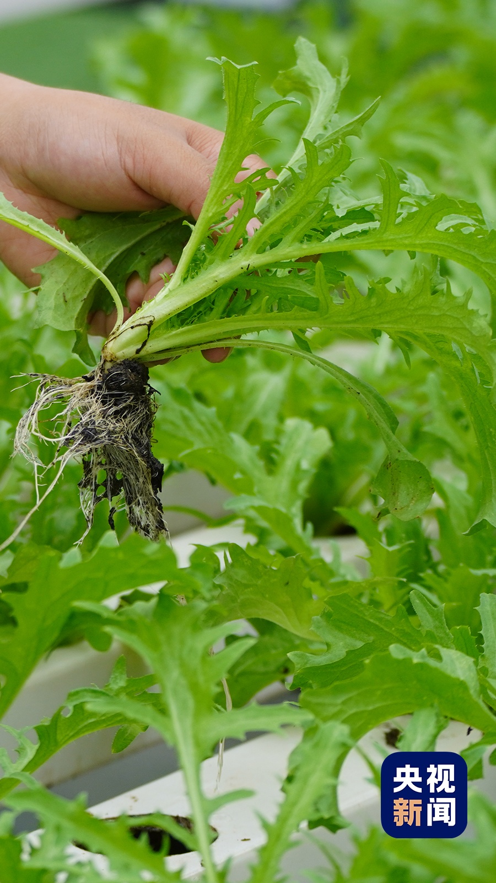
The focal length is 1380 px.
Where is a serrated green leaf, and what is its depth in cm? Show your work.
Pixel: (109, 256)
Opposite edges: (39, 311), (174, 208)
Apparent span = sqrt((174 - 39)**2 + (311 - 208)**2) = 170 px
Actual span ~ 8.0 cm
Distance from the camera = focal length * actual span / apparent span = 1380 * 8.0 / 170 = 64.9 cm
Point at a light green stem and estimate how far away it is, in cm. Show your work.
Pixel: (241, 266)
Opposite edges: (106, 342), (466, 250)
Apparent span = sqrt((466 - 106)**2 + (342 - 250)**2) = 372 px
Actual span ~ 15.7 cm
Distance from the camera = focal length * actual span / apparent span = 1380 * 15.7 / 372 = 58.2 cm
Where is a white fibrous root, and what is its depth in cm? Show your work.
Pixel: (101, 441)
Opposite edges: (67, 379), (155, 540)
Apparent span = sqrt((155 - 67)**2 + (540 - 379)**2) = 183 px
Actual span ~ 8.1 cm
Distance from the camera = focal length * actual span / apparent span = 1380 * 8.1 / 183 = 61.1 cm
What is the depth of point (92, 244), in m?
0.65
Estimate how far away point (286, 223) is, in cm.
58.3
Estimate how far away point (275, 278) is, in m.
0.59
